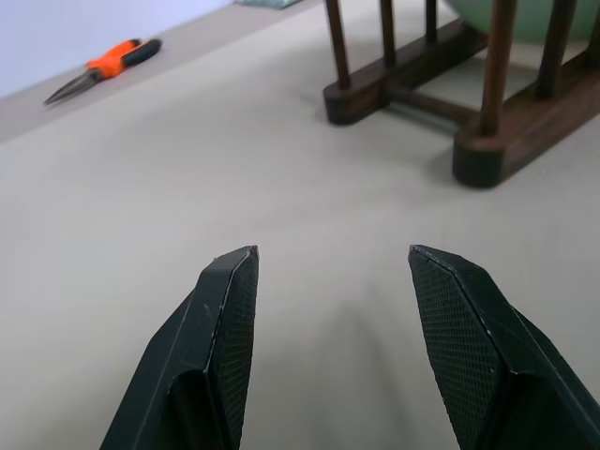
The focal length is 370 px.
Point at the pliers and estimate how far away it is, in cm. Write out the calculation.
Position in the image: (132, 52)
Opposite edges: (54, 93), (156, 39)
Span in pixels = √((156 - 54)² + (93 - 39)²) = 115 px
Real span ≈ 13.3 cm
Distance = focal length × real span / span in pixels = 370 × 13.3 / 115 = 42.8 cm
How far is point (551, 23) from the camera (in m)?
0.15
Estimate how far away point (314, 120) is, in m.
0.23
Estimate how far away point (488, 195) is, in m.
0.15
